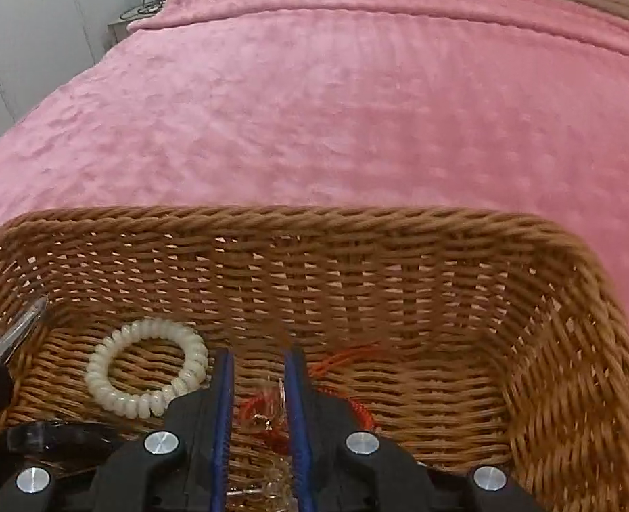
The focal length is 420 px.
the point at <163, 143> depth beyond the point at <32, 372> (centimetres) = 17
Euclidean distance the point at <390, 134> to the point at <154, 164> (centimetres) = 19
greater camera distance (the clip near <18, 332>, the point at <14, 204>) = point at <14, 204>
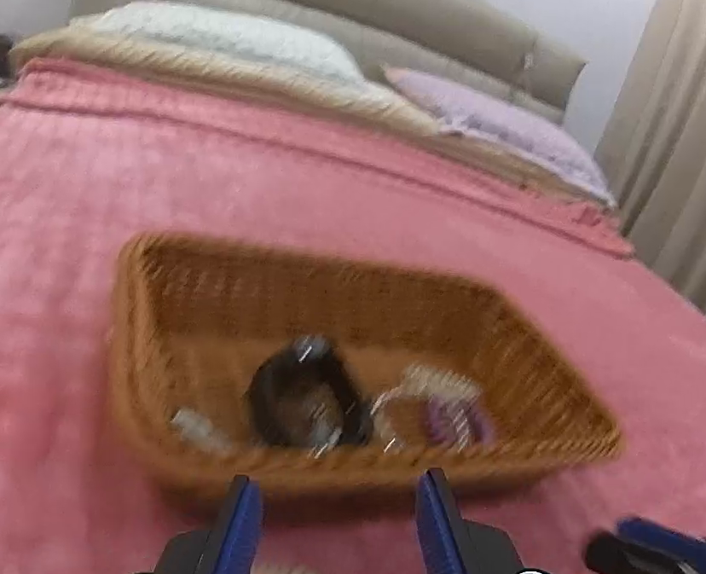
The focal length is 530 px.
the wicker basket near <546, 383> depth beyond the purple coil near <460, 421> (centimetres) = 5
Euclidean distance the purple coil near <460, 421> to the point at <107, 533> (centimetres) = 21
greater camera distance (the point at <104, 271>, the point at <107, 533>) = point at <104, 271>
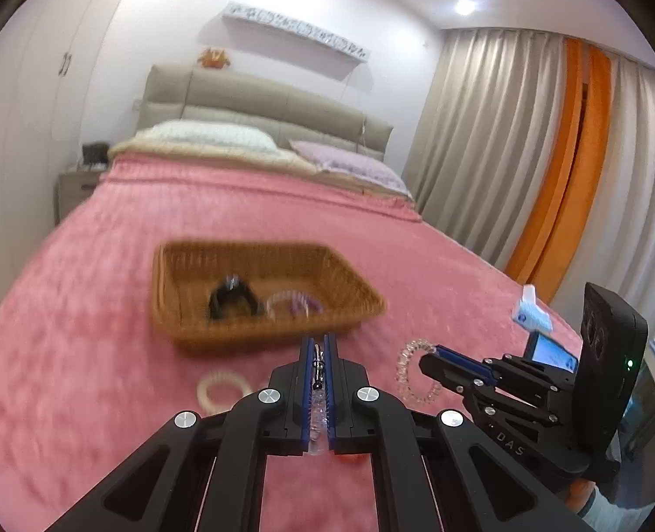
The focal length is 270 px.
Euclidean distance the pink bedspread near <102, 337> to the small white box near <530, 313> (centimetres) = 91
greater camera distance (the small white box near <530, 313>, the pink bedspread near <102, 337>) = small white box
